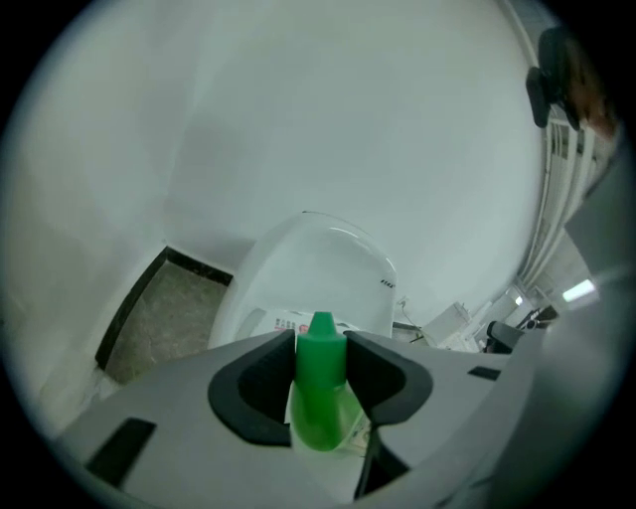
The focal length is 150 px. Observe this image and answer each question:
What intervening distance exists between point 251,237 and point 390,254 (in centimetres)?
85.9

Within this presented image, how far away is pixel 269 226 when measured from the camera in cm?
71.7

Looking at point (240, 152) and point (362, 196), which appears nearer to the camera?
point (240, 152)

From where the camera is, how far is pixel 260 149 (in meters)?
0.521

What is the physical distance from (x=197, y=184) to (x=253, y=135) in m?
0.334

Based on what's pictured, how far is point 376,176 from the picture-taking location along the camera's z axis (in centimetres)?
66.6

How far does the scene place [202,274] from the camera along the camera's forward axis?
0.795 m

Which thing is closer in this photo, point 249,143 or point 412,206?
point 249,143

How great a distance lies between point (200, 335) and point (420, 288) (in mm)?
1710

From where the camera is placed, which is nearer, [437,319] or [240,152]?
[240,152]

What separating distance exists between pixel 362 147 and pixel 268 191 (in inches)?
18.62

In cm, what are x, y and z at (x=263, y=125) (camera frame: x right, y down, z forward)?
(-21.6, -50.7, 46.5)

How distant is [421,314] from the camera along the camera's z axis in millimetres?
1580

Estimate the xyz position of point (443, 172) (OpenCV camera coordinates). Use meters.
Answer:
(0.738, -0.482, 0.667)

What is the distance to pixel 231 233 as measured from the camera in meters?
0.697

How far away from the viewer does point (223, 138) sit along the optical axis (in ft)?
1.472

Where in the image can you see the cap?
(320, 350)

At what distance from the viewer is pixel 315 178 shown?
64.7 centimetres
